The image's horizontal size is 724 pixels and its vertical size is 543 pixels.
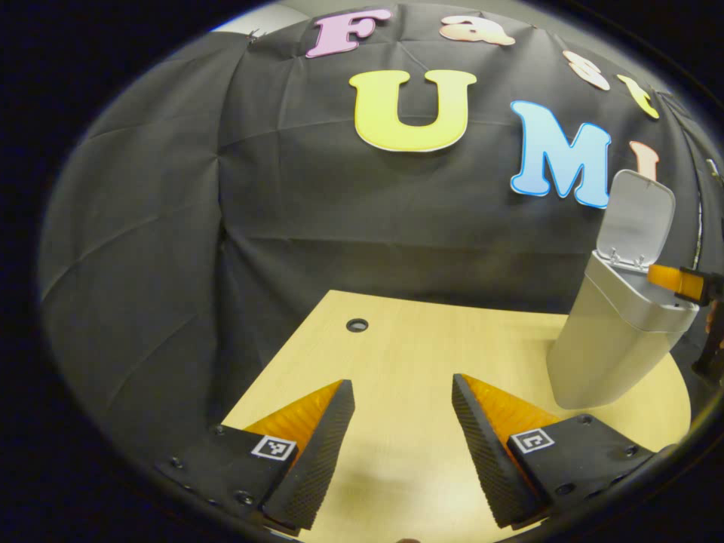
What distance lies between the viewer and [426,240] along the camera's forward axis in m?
0.547

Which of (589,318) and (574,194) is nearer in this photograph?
(589,318)

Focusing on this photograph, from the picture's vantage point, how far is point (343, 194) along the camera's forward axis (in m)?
0.561

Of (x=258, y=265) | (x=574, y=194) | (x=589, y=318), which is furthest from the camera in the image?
(x=258, y=265)

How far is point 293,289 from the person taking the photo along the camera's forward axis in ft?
2.486

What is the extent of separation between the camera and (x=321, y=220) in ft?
2.010

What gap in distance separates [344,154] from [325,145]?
0.194 ft

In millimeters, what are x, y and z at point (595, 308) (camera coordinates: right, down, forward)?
(369, 67, 247)

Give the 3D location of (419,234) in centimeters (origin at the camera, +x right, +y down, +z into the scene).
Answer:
(13.3, -10.0, 54.6)

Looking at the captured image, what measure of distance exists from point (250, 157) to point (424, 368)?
0.769m

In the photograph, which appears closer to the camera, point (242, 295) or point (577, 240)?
point (577, 240)

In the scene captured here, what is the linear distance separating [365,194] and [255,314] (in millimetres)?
690

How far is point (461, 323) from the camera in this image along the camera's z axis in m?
0.522

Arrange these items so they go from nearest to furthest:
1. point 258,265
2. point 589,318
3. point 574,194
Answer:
point 589,318 < point 574,194 < point 258,265

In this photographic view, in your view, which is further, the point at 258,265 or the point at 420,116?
the point at 258,265

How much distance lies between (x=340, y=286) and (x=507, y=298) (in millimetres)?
462

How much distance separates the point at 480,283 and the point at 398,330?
243 millimetres

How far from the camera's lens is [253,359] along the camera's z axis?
0.927 metres

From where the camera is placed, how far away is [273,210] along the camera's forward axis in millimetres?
650

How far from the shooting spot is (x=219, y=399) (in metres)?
0.720

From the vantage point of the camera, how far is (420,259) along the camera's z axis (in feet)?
1.884

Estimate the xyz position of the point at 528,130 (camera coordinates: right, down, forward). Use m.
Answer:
(0.351, -0.363, 0.352)

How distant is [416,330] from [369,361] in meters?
0.139
